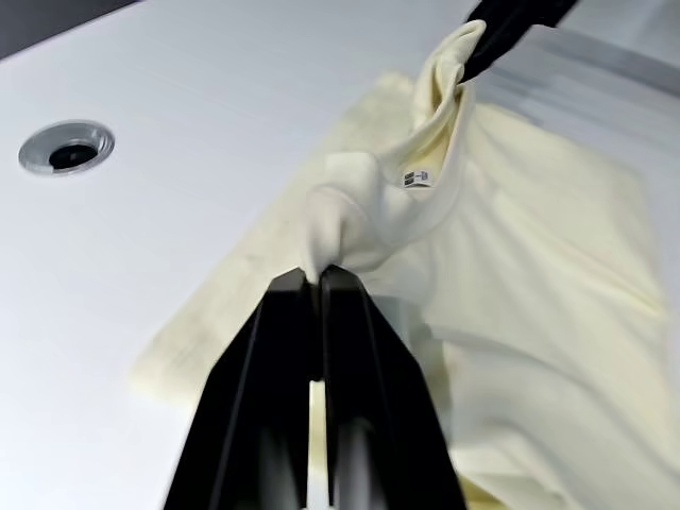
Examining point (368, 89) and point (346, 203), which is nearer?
point (346, 203)

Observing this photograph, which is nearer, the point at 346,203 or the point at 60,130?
the point at 346,203

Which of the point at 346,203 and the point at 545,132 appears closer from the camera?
the point at 346,203

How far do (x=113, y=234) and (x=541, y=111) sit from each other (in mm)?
373

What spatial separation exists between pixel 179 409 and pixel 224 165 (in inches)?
6.57

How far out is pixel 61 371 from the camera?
15.1 cm

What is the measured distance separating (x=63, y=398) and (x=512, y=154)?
31.0 cm

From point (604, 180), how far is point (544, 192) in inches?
2.31

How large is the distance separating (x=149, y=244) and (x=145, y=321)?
50 mm

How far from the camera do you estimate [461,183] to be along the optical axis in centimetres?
22.0

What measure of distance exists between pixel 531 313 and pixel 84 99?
37.5 centimetres

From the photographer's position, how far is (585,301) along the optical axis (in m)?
0.19

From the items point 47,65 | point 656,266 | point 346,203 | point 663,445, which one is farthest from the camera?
point 47,65

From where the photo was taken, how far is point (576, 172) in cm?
24.6

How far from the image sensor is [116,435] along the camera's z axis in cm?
13.9

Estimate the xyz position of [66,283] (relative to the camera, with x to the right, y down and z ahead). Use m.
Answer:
(-0.149, 0.007, 0.176)

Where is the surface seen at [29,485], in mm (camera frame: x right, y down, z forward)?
(-125, 87, 126)

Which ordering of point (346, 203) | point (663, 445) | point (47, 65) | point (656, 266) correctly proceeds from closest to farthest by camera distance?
point (346, 203) < point (663, 445) < point (656, 266) < point (47, 65)

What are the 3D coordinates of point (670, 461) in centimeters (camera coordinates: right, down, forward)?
(15.3, 8.9, 14.4)

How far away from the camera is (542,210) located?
224 millimetres

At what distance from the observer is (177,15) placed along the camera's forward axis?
366mm

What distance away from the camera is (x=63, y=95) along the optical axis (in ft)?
0.88

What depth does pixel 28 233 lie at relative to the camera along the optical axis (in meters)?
0.19
